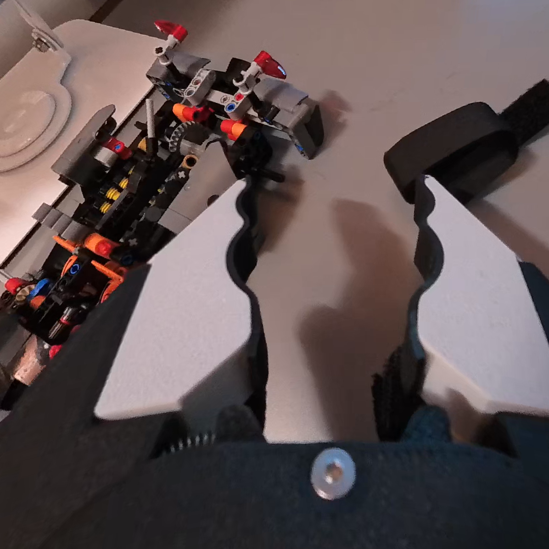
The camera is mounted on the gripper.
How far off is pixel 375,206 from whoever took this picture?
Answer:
Approximately 18.4 centimetres.
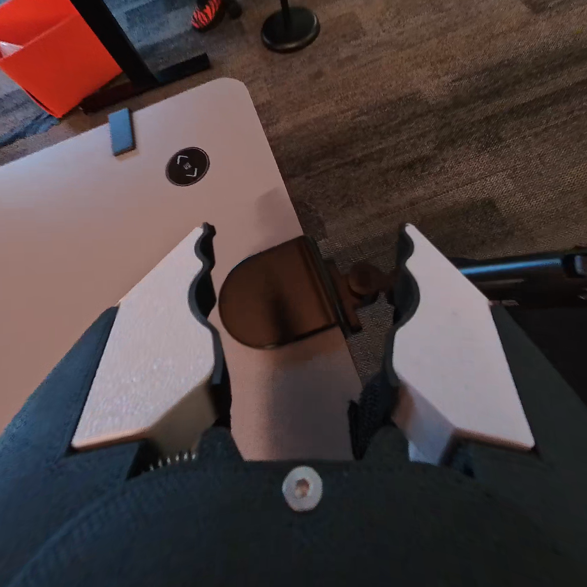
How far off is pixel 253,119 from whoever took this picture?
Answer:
Approximately 24.6 centimetres.
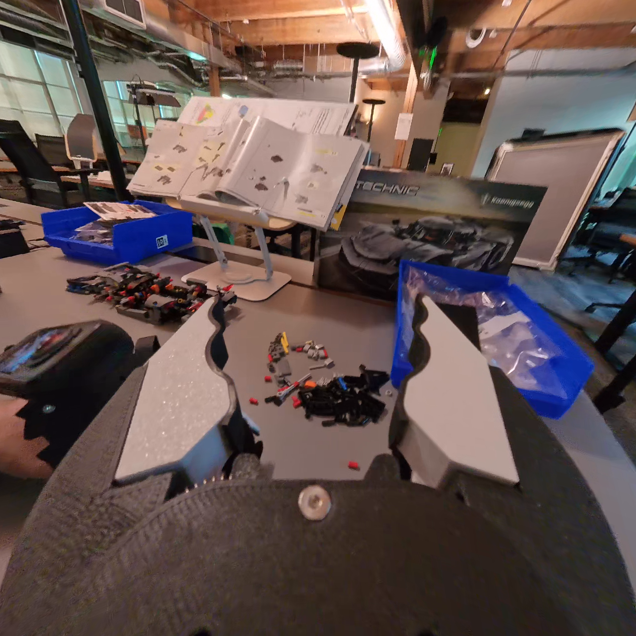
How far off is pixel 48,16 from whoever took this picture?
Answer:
Approximately 474.9 centimetres.
